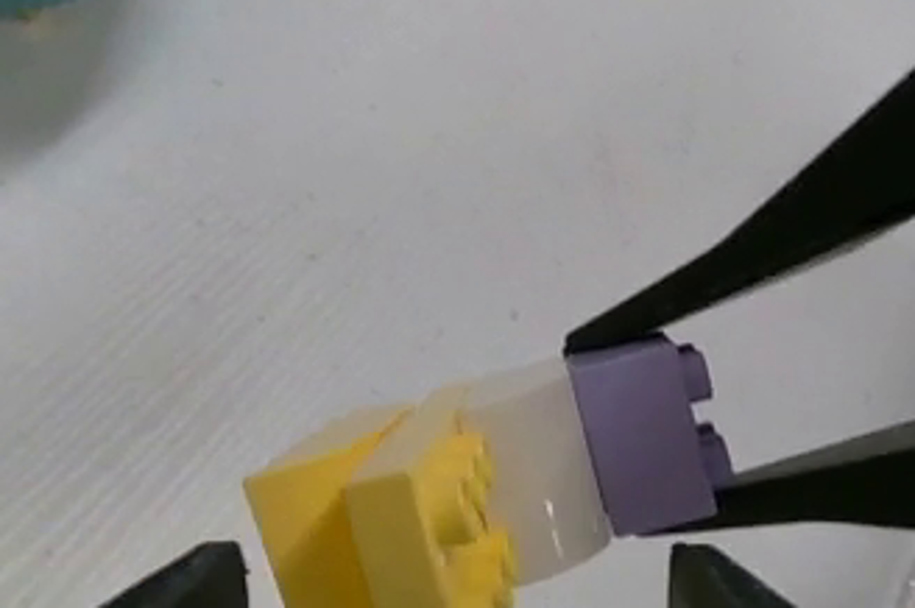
(1) When passing the purple brick at <662, 461> over to the yellow brick at <439, 564>, does the object travel leftward in the photo?
Solution: yes
(2) To tow the purple brick at <662, 461> over to the yellow brick at <439, 564>, which way should the robot drag it, left or right?
Solution: left
